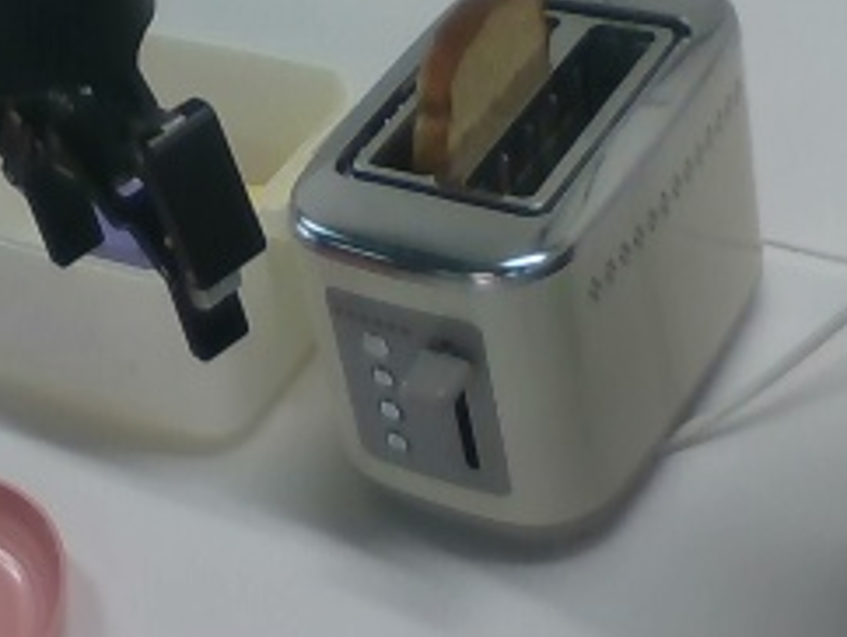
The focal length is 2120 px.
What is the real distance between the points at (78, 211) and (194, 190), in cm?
12.9
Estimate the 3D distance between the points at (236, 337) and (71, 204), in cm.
10.0
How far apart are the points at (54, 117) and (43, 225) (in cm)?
8.4
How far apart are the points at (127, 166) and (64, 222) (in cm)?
9.8
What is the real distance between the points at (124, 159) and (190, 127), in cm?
3.6
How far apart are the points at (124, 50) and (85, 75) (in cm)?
1.5
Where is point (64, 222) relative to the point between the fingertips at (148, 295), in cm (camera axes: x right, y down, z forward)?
-3.2, -2.5, 2.3
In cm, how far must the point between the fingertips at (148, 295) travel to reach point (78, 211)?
4.7
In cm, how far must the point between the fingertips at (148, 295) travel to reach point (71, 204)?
4.9
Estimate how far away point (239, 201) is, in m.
0.682
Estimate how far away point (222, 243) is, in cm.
69.0
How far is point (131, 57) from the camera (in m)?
0.685
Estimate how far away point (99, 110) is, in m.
0.684
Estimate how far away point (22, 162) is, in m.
0.753
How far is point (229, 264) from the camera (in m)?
0.686
